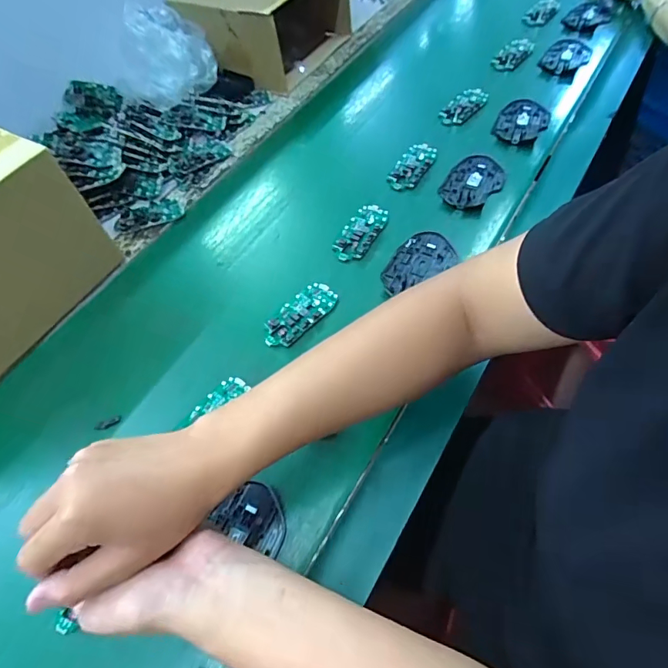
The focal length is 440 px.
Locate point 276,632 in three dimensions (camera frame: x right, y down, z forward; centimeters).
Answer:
(-3.5, 18.5, 27.7)

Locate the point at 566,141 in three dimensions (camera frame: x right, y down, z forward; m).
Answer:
(0.348, -0.289, 0.652)

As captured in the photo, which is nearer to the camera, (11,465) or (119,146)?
(11,465)

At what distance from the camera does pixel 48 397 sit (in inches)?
20.11

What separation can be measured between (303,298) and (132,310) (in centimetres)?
20.8

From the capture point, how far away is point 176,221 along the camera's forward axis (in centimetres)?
61.6

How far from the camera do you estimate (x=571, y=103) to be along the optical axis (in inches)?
27.83

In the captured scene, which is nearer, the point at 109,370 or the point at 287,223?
the point at 109,370

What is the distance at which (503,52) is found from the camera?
0.776 meters

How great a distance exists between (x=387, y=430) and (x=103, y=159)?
0.527m

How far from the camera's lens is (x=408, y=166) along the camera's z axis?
0.638m

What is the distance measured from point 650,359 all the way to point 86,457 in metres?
0.340

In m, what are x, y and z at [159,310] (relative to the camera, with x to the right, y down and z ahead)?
(-0.216, -0.029, 0.545)

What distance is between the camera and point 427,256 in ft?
1.801

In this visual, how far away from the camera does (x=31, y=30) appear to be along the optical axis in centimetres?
149.4

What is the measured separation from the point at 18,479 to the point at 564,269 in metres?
0.569

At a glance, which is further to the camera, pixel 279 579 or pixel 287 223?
pixel 287 223

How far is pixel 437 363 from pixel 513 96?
0.584 m

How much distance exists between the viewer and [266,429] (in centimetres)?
32.5

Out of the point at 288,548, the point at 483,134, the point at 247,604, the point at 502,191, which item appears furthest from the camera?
the point at 483,134

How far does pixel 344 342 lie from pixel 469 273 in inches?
4.36

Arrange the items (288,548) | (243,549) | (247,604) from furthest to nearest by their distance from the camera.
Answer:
(288,548) → (243,549) → (247,604)

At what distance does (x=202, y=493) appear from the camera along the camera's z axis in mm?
302
